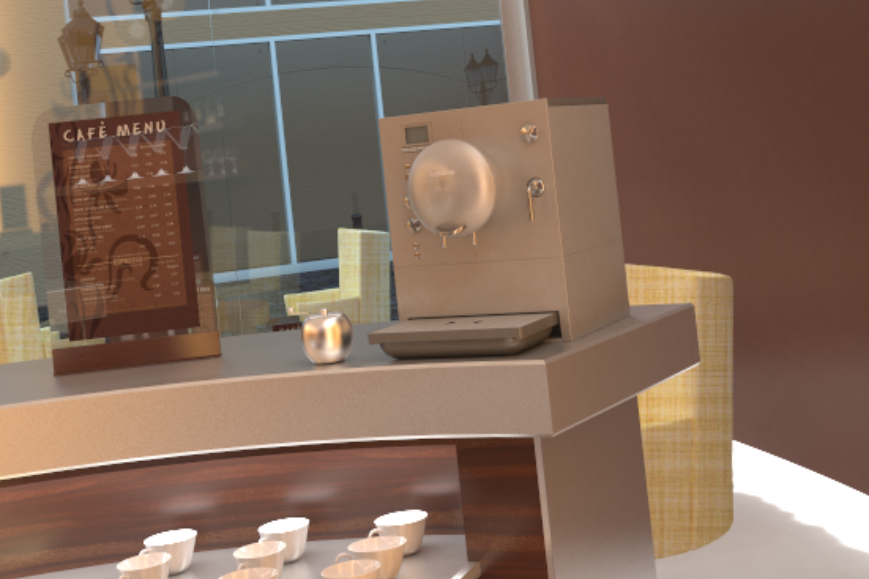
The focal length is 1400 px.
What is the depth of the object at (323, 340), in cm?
199.5
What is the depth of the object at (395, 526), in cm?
198.5
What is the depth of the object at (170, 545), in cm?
201.2
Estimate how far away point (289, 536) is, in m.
1.987
